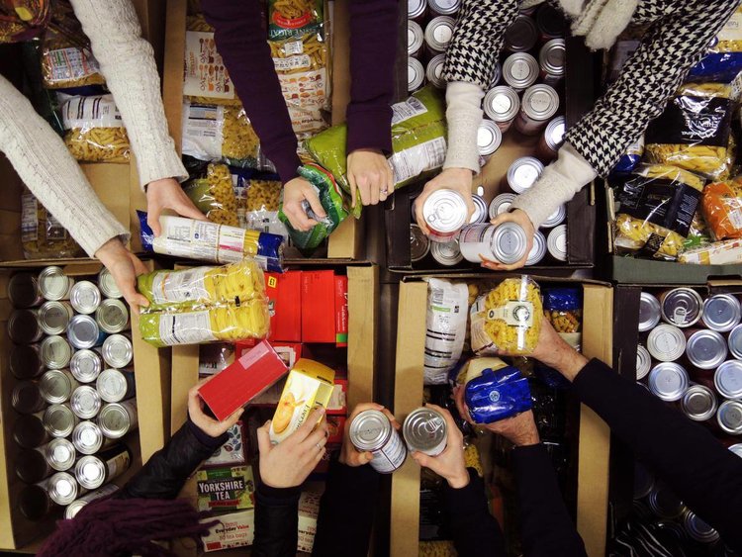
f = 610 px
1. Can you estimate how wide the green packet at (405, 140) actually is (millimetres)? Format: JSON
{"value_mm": 130}
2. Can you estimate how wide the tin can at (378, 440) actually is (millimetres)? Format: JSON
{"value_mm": 61}
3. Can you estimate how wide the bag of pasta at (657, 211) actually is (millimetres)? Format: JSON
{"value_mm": 142}
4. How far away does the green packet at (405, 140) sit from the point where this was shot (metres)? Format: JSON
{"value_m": 0.990}
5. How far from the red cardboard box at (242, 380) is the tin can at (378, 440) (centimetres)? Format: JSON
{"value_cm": 23.3}
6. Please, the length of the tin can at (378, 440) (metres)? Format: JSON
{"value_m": 0.099}
